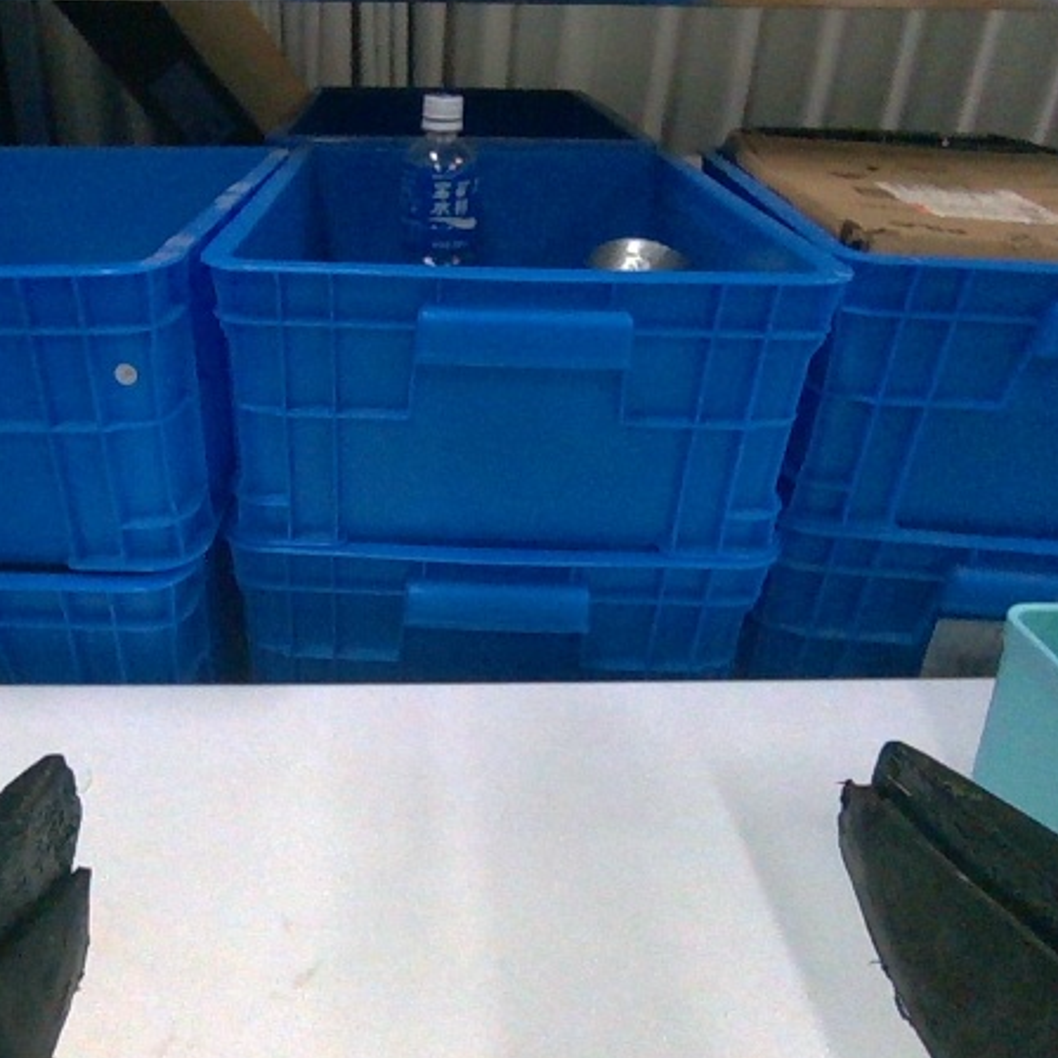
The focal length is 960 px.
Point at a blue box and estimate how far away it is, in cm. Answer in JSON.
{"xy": [516, 400], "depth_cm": 48.7}
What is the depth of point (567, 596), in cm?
53.2
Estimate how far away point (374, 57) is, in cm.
173.5
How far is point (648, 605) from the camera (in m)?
0.55
